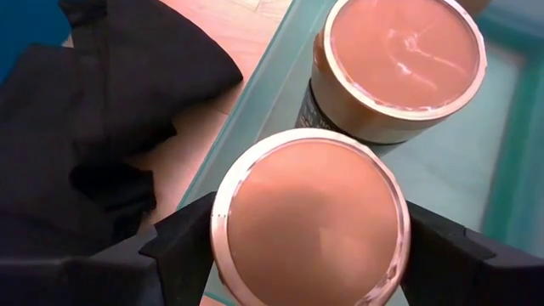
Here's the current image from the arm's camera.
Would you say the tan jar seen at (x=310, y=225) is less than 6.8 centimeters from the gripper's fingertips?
yep

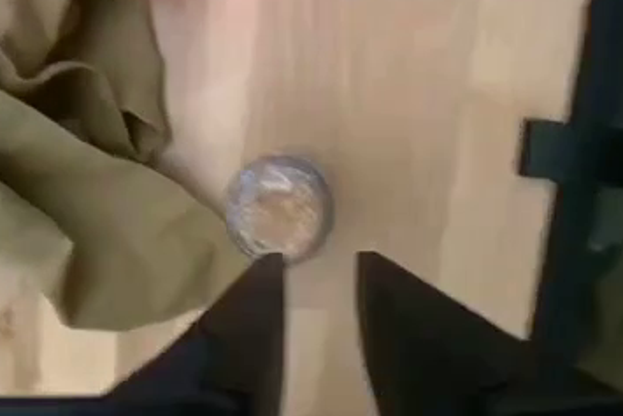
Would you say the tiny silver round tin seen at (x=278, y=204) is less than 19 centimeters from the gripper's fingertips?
yep

